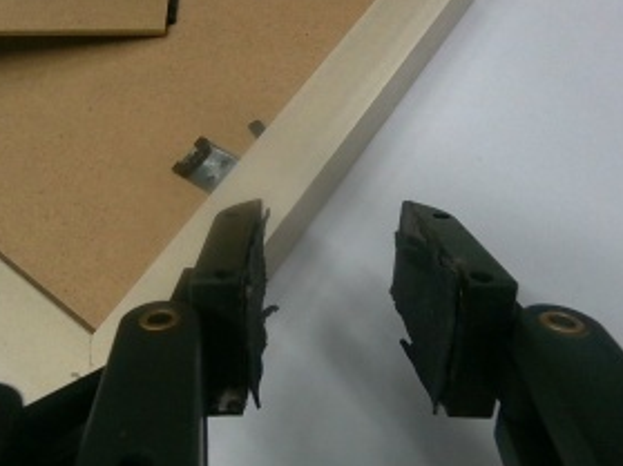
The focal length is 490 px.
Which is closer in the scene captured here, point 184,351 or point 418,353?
point 184,351

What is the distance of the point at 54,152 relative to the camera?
163mm

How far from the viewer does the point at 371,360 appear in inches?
5.12

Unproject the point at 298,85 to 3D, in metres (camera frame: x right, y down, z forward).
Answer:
(-0.005, -0.051, 0.168)

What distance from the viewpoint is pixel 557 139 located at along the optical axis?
6.21 inches

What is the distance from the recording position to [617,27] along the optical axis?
17.8 centimetres

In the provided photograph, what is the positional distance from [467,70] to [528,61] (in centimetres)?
2.1

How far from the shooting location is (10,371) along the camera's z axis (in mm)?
101

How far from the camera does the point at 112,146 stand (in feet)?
0.532

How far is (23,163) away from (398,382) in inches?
5.57

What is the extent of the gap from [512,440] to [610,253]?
0.092 metres

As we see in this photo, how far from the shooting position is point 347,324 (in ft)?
0.442

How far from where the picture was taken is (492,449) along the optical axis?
11.8 cm

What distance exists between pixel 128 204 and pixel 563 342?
12.4cm

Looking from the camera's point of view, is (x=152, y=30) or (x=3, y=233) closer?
(x=3, y=233)

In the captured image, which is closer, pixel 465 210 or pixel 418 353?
pixel 418 353

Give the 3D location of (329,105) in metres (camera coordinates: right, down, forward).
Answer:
(0.005, -0.038, 0.145)
